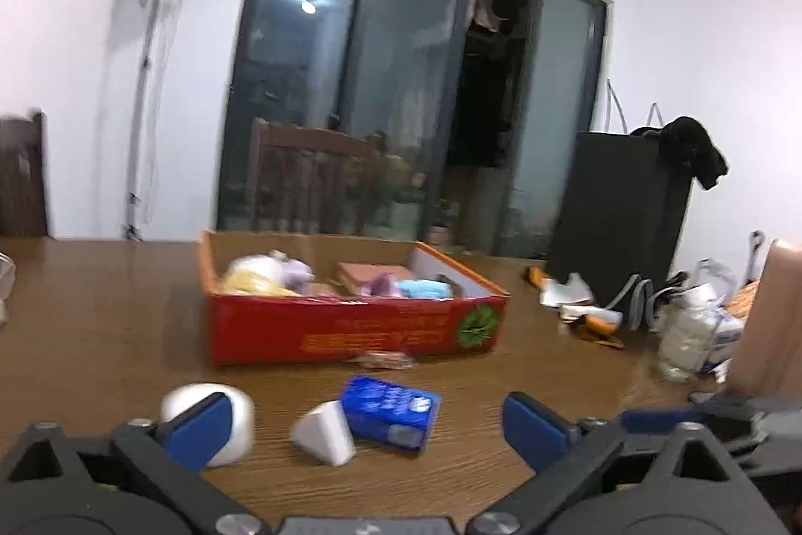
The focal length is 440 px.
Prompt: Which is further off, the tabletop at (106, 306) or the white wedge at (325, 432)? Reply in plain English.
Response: As for the tabletop at (106, 306) and the white wedge at (325, 432), the farther away is the tabletop.

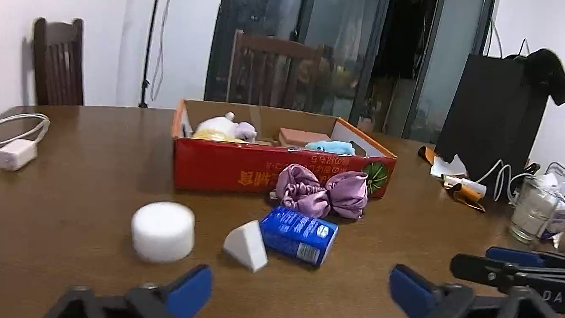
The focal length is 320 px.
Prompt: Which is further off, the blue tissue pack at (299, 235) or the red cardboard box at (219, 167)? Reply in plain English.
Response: As for the blue tissue pack at (299, 235) and the red cardboard box at (219, 167), the farther away is the red cardboard box.

